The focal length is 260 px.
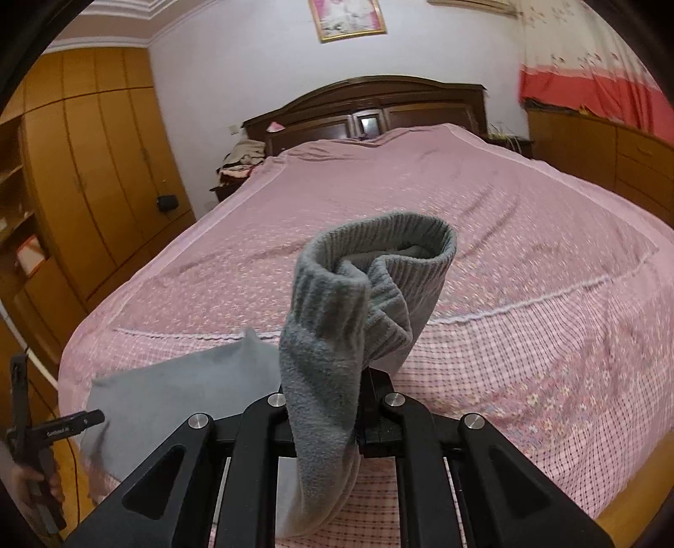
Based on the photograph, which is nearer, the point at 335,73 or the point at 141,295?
the point at 141,295

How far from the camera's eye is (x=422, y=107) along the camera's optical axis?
1.563 m

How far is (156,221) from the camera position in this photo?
187.2cm

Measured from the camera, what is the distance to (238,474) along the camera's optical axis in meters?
0.044

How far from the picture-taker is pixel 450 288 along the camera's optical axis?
11.35 inches

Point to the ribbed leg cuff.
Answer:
(371,274)

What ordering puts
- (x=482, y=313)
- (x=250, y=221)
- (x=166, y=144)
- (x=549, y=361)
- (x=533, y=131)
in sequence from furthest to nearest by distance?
(x=166, y=144) → (x=533, y=131) → (x=250, y=221) → (x=482, y=313) → (x=549, y=361)

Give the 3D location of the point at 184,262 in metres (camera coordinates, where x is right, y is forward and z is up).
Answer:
(-0.363, 0.553, 0.052)

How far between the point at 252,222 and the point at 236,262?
27.9cm

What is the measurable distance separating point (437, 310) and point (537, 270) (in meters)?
0.160

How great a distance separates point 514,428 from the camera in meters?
0.149

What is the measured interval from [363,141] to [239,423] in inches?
69.95

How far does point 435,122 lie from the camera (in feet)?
5.195

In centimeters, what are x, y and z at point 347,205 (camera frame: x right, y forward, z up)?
(2.9, 61.9, 19.0)

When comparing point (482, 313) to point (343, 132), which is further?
point (343, 132)

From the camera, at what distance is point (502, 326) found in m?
0.226

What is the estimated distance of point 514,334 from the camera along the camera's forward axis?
21.1 cm

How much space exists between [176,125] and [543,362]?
2.931m
